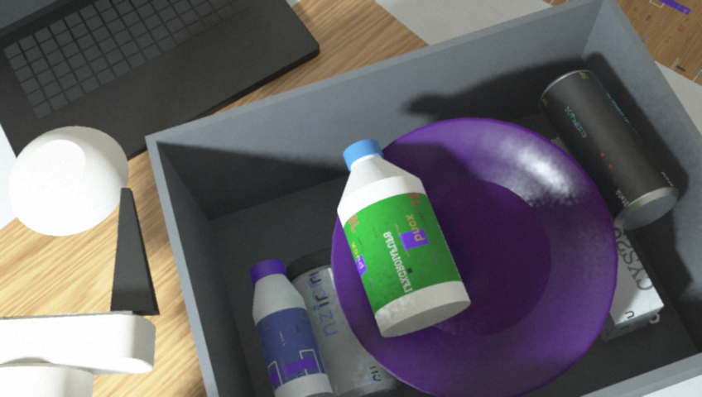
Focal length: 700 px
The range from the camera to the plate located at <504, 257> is 56.3 centimetres.
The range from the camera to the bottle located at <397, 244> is 49.8 centimetres.
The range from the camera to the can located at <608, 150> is 54.8 centimetres.
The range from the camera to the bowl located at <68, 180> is 52.1 centimetres.
